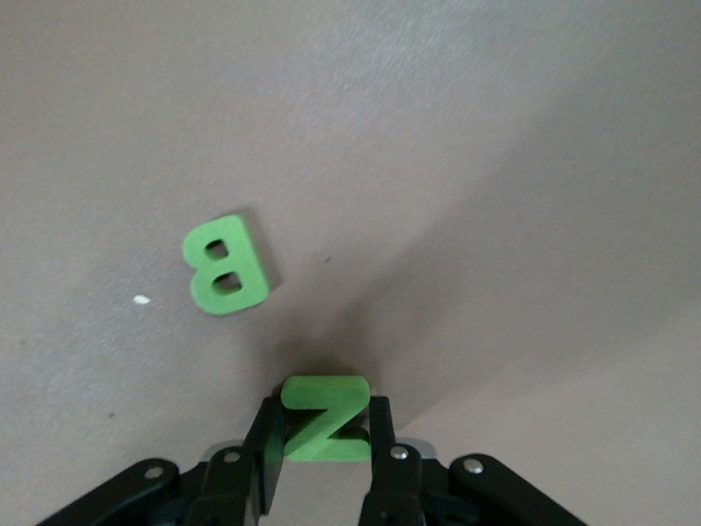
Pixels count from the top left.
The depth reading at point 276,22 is 136mm.
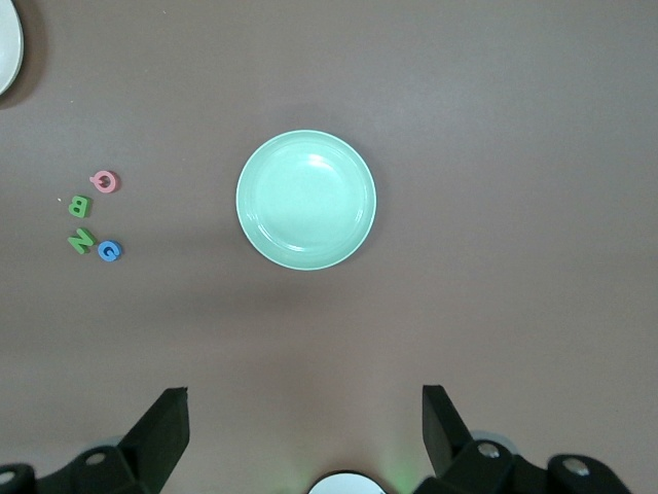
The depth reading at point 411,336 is 629mm.
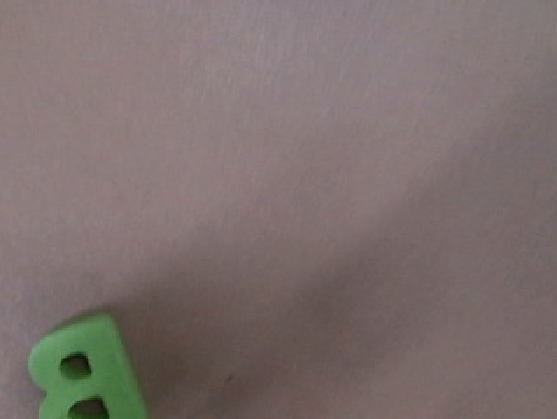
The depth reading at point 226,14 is 158mm.
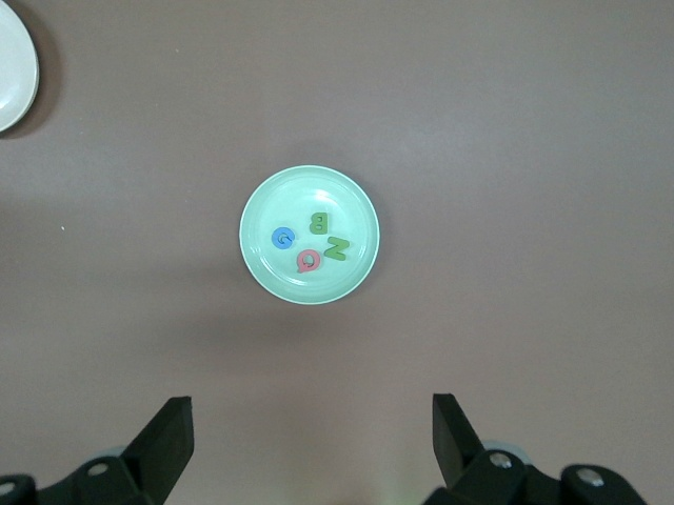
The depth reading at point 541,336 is 615mm.
